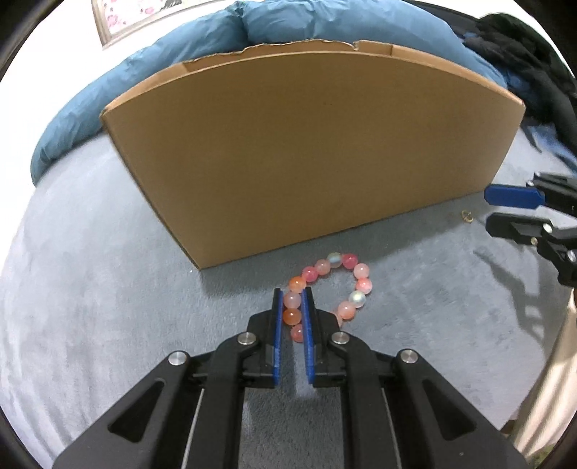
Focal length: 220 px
- open cardboard box in frame: yes
- distance from camera to the spot at pixel (344,196): 11.7 centimeters
- depth reading for the spot at pixel (341,281): 12.6 centimeters
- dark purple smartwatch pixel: no dark purple smartwatch in view
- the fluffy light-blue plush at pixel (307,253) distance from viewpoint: no fluffy light-blue plush visible
